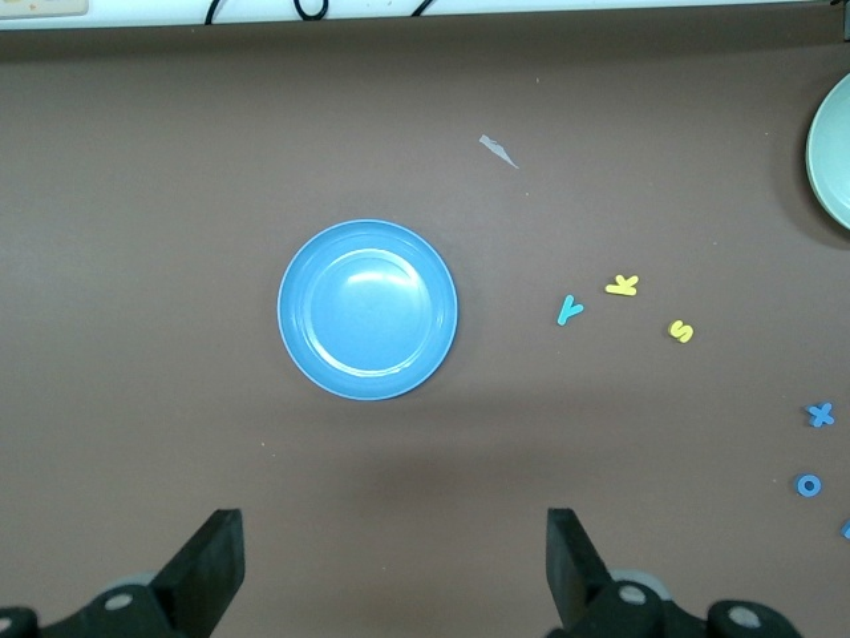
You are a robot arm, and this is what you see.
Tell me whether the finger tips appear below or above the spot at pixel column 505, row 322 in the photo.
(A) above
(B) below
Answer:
B
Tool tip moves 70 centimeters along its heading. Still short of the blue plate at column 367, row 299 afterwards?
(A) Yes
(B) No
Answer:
B
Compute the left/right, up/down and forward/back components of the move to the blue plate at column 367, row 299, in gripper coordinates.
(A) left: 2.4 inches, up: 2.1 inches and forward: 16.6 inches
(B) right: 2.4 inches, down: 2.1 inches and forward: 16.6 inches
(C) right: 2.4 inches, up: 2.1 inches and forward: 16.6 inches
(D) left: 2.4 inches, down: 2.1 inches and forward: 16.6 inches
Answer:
A
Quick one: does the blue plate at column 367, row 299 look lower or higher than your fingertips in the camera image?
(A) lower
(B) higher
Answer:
B
